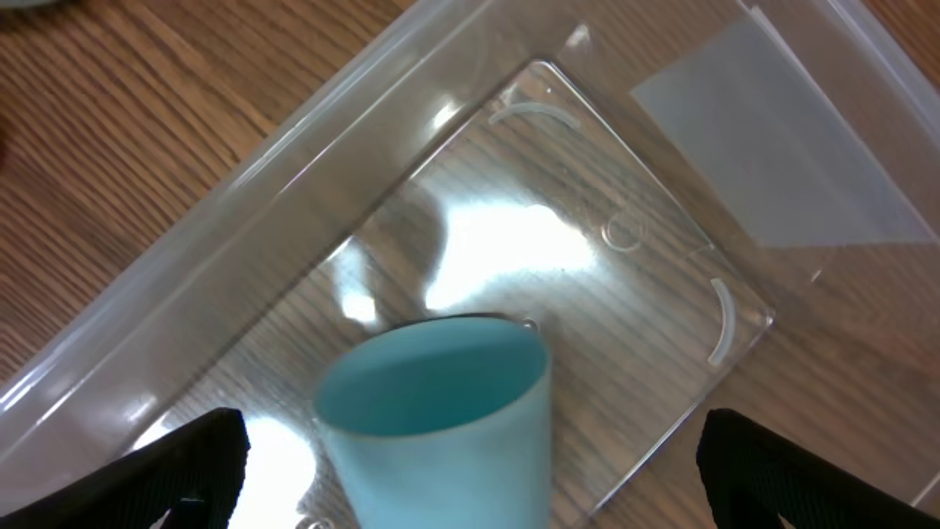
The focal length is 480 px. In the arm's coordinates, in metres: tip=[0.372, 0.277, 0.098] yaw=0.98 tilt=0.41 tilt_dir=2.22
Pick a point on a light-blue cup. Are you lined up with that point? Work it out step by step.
Light-blue cup: at (464, 360)
Spot straight below the gripper: (432, 337)
Gap right in the picture ≈ 0.013 m
Gap up in the picture ≈ -0.010 m
Picture right, in the arm's axes = (cos(yaw), sin(yaw)) = (cos(0.98), sin(0.98)) = (0.557, 0.830)
Picture up, in the arm's axes = (-sin(yaw), cos(yaw)) = (-0.830, 0.557)
Move = gap right × picture right + gap up × picture up = 0.013 × (0.557, 0.830) + (-0.010) × (-0.830, 0.557) = (0.016, 0.005) m
Goal = tip + move = (0.372, 0.277) + (0.016, 0.005) = (0.388, 0.282) m
Length of the move = √(0.016² + 0.005²) = 0.017 m
Lined up (within 0.02 m)? 0.017 < 0.02, so yes
